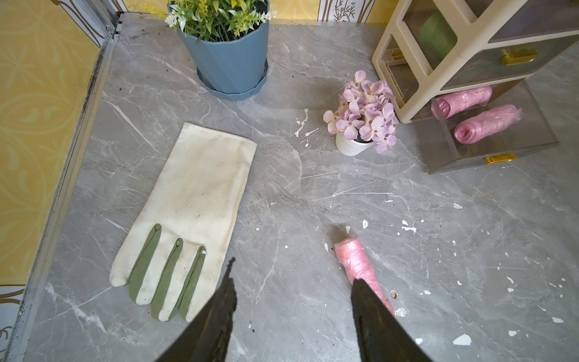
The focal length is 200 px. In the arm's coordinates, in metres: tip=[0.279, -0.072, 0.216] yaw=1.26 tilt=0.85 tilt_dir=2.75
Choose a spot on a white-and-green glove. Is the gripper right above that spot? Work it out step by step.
White-and-green glove: pixel (169, 264)
Spot straight below the gripper: (279, 270)
Error right in the image ≈ -0.148 m
Error up in the image ≈ 0.008 m
Image right, in the arm's axes = (cos(yaw), sin(yaw)) = (cos(1.26), sin(1.26)) = (0.306, 0.952)
Image up, in the arm's axes = (-sin(yaw), cos(yaw)) = (-0.952, 0.306)
Move = error right * image right + error up * image up = -0.148 * (0.306, 0.952) + 0.008 * (-0.952, 0.306) = (-0.053, -0.138) m
Goal = tip + move = (0.279, -0.072) + (-0.053, -0.138) = (0.226, -0.210) m
Distance to move = sqrt((-0.053)^2 + (-0.138)^2) = 0.148 m
Lined up (within 0.02 m)? 0.148 >= 0.02, so no
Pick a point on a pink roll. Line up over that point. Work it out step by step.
Pink roll: pixel (493, 121)
Spot straight below the gripper: (279, 270)
Error right in the image ≈ 0.347 m
Error up in the image ≈ 0.210 m
Image right, in the arm's axes = (cos(yaw), sin(yaw)) = (cos(1.26), sin(1.26)) = (0.306, 0.952)
Image up, in the arm's axes = (-sin(yaw), cos(yaw)) = (-0.952, 0.306)
Move = error right * image right + error up * image up = 0.347 * (0.306, 0.952) + 0.210 * (-0.952, 0.306) = (-0.094, 0.395) m
Goal = tip + move = (0.279, -0.072) + (-0.094, 0.395) = (0.185, 0.323) m
Distance to move = sqrt((-0.094)^2 + 0.395^2) = 0.406 m
Lined up to begin with (within 0.02 m)? 0.406 >= 0.02, so no
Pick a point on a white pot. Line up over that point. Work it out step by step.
White pot: pixel (350, 147)
Spot straight below the gripper: (279, 270)
Error right in the image ≈ 0.110 m
Error up in the image ≈ 0.170 m
Image right, in the arm's axes = (cos(yaw), sin(yaw)) = (cos(1.26), sin(1.26)) = (0.306, 0.952)
Image up, in the arm's axes = (-sin(yaw), cos(yaw)) = (-0.952, 0.306)
Move = error right * image right + error up * image up = 0.110 * (0.306, 0.952) + 0.170 * (-0.952, 0.306) = (-0.128, 0.157) m
Goal = tip + move = (0.279, -0.072) + (-0.128, 0.157) = (0.151, 0.085) m
Distance to move = sqrt((-0.128)^2 + 0.157^2) = 0.203 m
Lined up to begin with (within 0.02 m)? 0.203 >= 0.02, so no
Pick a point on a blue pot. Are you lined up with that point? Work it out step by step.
Blue pot: pixel (232, 63)
Spot straight below the gripper: (279, 270)
Error right in the image ≈ -0.074 m
Error up in the image ≈ 0.258 m
Image right, in the arm's axes = (cos(yaw), sin(yaw)) = (cos(1.26), sin(1.26)) = (0.306, 0.952)
Image up, in the arm's axes = (-sin(yaw), cos(yaw)) = (-0.952, 0.306)
Move = error right * image right + error up * image up = -0.074 * (0.306, 0.952) + 0.258 * (-0.952, 0.306) = (-0.268, 0.009) m
Goal = tip + move = (0.279, -0.072) + (-0.268, 0.009) = (0.011, -0.063) m
Distance to move = sqrt((-0.268)^2 + 0.009^2) = 0.268 m
Lined up (within 0.02 m)? 0.268 >= 0.02, so no
